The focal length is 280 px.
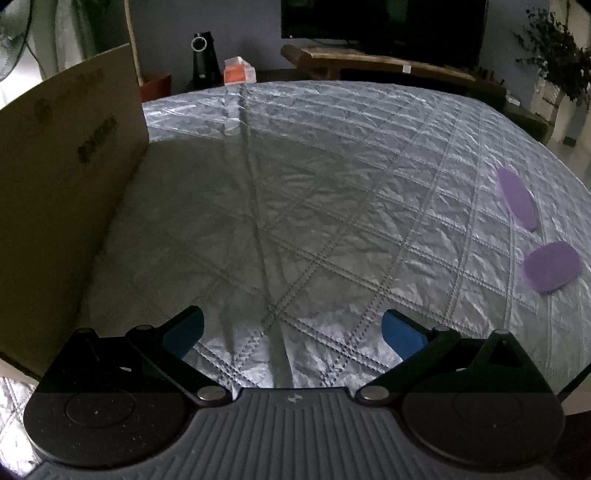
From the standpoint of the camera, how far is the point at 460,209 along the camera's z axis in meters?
0.23

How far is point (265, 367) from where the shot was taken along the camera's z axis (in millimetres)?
142

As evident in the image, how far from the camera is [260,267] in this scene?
7.38 inches

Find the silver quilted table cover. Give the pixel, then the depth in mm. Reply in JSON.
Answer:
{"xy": [313, 206], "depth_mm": 231}

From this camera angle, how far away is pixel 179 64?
99.3 centimetres

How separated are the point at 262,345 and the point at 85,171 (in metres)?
0.19

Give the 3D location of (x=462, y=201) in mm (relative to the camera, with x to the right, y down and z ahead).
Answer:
(171, -49, 243)

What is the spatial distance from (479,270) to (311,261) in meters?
0.13

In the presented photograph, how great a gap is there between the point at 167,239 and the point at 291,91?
387mm

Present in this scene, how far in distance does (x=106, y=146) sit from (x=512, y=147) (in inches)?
23.78

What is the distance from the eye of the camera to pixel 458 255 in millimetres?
194

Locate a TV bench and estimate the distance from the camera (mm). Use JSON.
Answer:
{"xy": [373, 64], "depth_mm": 830}

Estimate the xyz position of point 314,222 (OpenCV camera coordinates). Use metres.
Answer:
(0.016, -0.022, 0.217)

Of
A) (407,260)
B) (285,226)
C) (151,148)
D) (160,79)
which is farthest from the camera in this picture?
(160,79)

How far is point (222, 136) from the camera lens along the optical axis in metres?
0.32

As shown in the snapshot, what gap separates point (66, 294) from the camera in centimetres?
14.3

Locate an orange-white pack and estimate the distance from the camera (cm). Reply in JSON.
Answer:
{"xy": [239, 70], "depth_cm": 87.3}

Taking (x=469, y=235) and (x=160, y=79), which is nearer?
(x=469, y=235)

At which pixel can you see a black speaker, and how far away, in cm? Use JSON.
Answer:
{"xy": [202, 60], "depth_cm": 86.5}

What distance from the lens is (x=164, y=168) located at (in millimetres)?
278

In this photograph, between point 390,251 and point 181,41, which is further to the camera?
point 181,41
